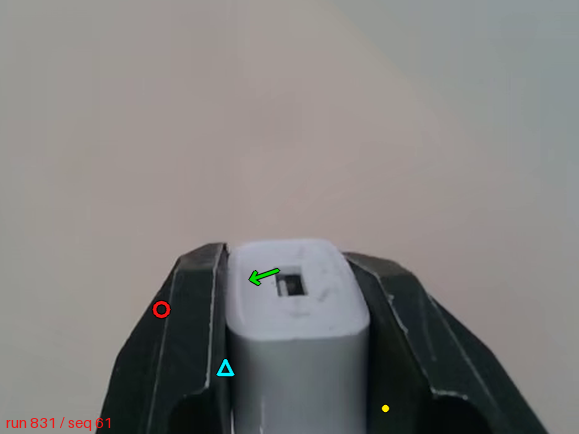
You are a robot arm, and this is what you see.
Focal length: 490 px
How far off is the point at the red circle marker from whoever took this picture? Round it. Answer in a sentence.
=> The point at the red circle marker lies at roughly 0.07 m from the camera.
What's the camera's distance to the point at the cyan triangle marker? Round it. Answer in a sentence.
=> The point at the cyan triangle marker appears at a camera distance of 0.07 m.
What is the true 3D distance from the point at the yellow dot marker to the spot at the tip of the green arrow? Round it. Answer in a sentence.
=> Measured in 3D, the distance from the point at the yellow dot marker to the spot at the tip of the green arrow is 0.03 m.
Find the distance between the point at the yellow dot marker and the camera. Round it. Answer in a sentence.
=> From where the picture was taken, the point at the yellow dot marker is about 0.07 m away.
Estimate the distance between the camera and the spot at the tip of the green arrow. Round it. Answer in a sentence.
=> Looking through the camera, the spot at the tip of the green arrow is about 0.08 m away.
